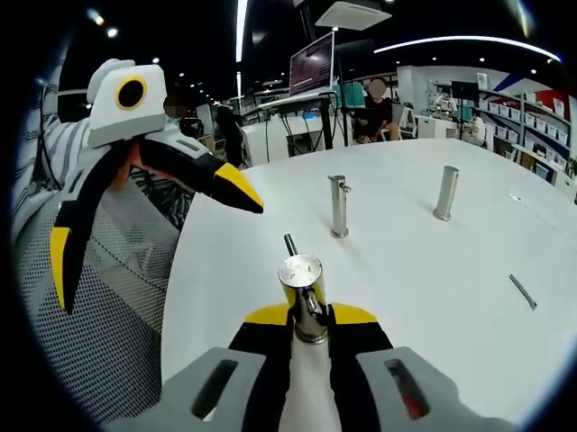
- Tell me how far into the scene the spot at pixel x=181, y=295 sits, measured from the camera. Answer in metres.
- It's 0.149 metres away.
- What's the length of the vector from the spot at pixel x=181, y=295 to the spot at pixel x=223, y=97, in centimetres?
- Looks like 558.7 centimetres.
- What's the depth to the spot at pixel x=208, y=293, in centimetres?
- Estimated at 15.0 centimetres.
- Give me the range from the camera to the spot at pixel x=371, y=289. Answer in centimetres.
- Somewhere near 13.6 centimetres.
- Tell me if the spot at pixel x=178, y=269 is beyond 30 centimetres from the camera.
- Nope
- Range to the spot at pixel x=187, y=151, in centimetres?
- Depth: 13.1 centimetres.
